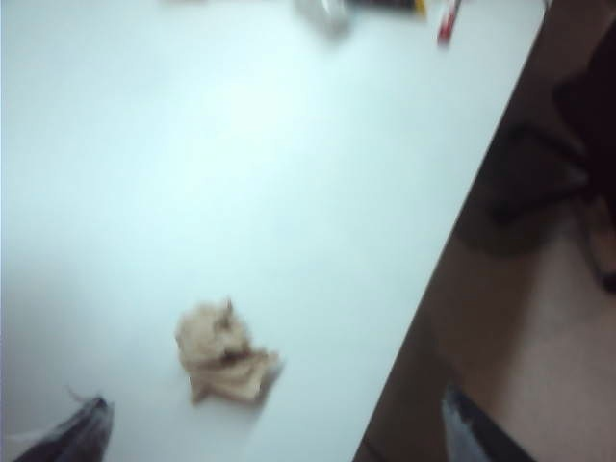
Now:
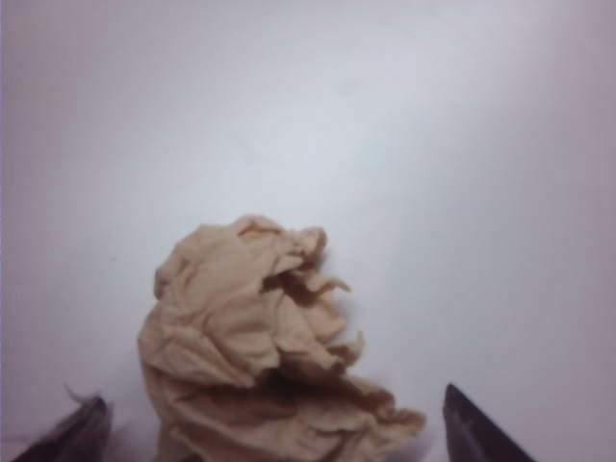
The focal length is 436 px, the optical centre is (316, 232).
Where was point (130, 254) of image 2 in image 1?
[156, 328]
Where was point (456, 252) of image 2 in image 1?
[285, 288]
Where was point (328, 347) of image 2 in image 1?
[240, 340]
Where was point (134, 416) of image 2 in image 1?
[178, 384]
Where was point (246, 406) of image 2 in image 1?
[218, 365]
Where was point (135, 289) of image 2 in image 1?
[162, 340]
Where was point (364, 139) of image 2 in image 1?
[238, 248]
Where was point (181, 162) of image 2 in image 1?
[162, 283]
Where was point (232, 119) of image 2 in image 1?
[178, 256]
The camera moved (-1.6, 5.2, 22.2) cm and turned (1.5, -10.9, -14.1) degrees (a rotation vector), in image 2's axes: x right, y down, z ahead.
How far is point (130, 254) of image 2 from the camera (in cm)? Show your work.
Same point in image 1: (156, 328)
Lens distortion: small
With the camera's turn undone = (156, 328) rotated by (-1.5, 10.9, 14.1) degrees = (225, 304)
Parallax in x = 225 − 130 = 95 px
Pixels from centre = 225 − 316 = -91 px
Depth = (focal length × move right − pixels from centre × move ahead) ÷ parallax = (436 × (-1.6) − (-91) × 22.2) ÷ 95 = (-697.6 − (-2020.2)) ÷ 95 = 1322.6 ÷ 95 = 13.9 cm
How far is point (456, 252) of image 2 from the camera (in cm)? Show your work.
Same point in image 1: (285, 288)
Lens distortion: small
With the camera's turn undone = (285, 288) rotated by (-1.5, 10.9, 14.1) degrees = (353, 301)
Parallax in x = 353 − 456 = -103 px
Pixels from centre = 353 − 316 = 37 px
Depth = (focal length × move right − pixels from centre × move ahead) ÷ parallax = (436 × (-1.6) − 37 × 22.2) ÷ (-103) = (-697.6 − 821.4) ÷ (-103) = -1519 ÷ (-103) = 14.7 cm
